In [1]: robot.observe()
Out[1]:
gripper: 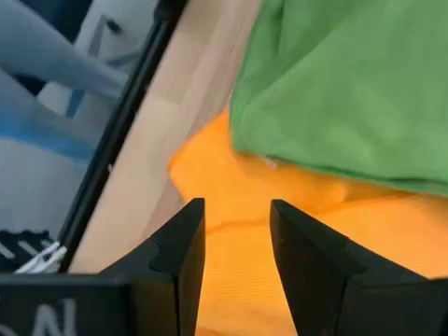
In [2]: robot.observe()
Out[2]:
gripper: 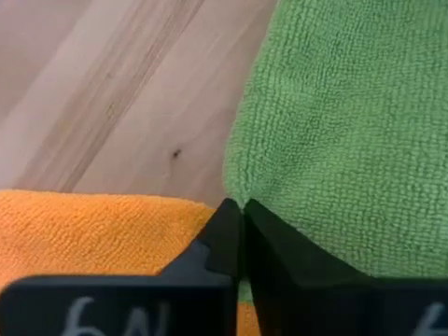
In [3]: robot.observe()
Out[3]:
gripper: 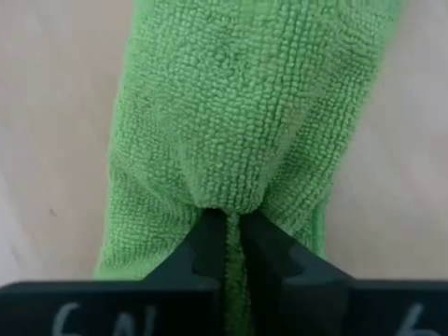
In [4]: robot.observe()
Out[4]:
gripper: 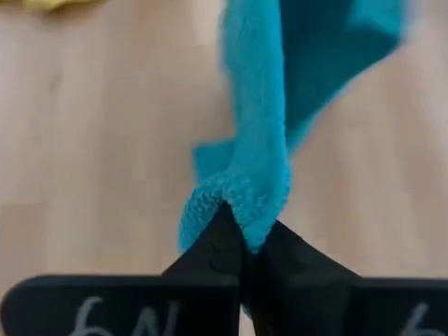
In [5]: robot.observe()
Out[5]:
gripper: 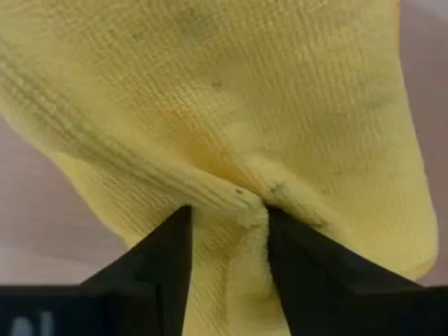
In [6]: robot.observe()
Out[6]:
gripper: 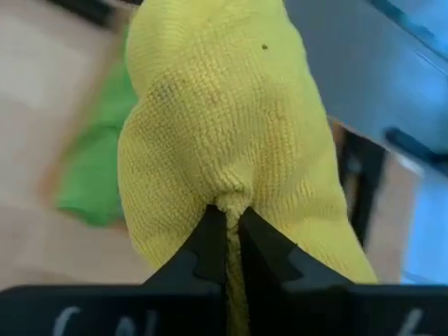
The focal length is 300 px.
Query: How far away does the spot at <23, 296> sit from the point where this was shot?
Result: The spot at <23, 296> appears at a camera distance of 34 mm.
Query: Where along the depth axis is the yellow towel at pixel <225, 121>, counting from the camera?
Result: Seen from the camera, the yellow towel at pixel <225, 121> lies at a depth of 95 mm.
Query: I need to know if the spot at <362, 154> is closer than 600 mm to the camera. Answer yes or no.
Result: yes
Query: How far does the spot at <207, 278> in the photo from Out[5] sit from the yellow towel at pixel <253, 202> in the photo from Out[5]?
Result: The 3D distance between the yellow towel at pixel <253, 202> in the photo from Out[5] and the spot at <207, 278> in the photo from Out[5] comes to 33 mm.
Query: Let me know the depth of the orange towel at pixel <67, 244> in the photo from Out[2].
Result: The depth at the orange towel at pixel <67, 244> in the photo from Out[2] is 116 mm.
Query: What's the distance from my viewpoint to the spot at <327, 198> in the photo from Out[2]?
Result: The distance between the camera and the spot at <327, 198> in the photo from Out[2] comes out to 117 mm.
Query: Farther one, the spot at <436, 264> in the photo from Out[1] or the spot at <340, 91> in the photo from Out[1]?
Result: Between the spot at <436, 264> in the photo from Out[1] and the spot at <340, 91> in the photo from Out[1], the greater distance from the camera belongs to the spot at <340, 91> in the photo from Out[1].
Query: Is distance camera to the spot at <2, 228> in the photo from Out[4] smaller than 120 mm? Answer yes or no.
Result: no
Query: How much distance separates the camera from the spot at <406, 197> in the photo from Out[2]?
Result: Seen from the camera, the spot at <406, 197> in the photo from Out[2] lies at a depth of 114 mm.
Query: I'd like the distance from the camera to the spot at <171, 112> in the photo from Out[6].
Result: The spot at <171, 112> in the photo from Out[6] has a depth from the camera of 97 mm.
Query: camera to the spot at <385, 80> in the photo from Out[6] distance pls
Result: The picture puts the spot at <385, 80> in the photo from Out[6] at a depth of 1736 mm.
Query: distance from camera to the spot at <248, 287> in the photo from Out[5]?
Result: From where the picture was taken, the spot at <248, 287> in the photo from Out[5] is about 104 mm away.
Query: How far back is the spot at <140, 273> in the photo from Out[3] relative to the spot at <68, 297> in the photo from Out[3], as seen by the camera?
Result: How much farther the spot at <140, 273> in the photo from Out[3] is than the spot at <68, 297> in the photo from Out[3] from the camera: 73 mm.
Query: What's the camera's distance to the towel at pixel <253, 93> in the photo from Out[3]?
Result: Relative to the camera, the towel at pixel <253, 93> in the photo from Out[3] sits at a depth of 95 mm.
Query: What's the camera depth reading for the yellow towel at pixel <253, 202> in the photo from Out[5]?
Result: From where the picture was taken, the yellow towel at pixel <253, 202> in the photo from Out[5] is about 98 mm away.
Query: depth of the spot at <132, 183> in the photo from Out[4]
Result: The z-distance from the camera to the spot at <132, 183> in the photo from Out[4] is 274 mm.
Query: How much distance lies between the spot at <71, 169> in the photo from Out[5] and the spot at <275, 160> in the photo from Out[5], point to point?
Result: The distance from the spot at <71, 169> in the photo from Out[5] to the spot at <275, 160> in the photo from Out[5] is 71 mm.
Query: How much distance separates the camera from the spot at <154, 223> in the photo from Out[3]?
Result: The camera sees the spot at <154, 223> in the photo from Out[3] at a depth of 110 mm.
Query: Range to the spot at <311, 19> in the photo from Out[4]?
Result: Relative to the camera, the spot at <311, 19> in the photo from Out[4] sits at a depth of 187 mm.
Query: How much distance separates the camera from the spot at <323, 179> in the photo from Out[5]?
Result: From the lens, the spot at <323, 179> in the photo from Out[5] is about 109 mm away.
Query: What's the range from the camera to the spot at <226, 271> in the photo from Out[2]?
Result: The z-distance from the camera to the spot at <226, 271> in the photo from Out[2] is 62 mm.
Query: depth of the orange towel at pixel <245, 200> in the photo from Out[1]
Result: Relative to the camera, the orange towel at pixel <245, 200> in the photo from Out[1] sits at a depth of 242 mm.
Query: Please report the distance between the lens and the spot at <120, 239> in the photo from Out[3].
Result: The spot at <120, 239> in the photo from Out[3] is at a depth of 111 mm.
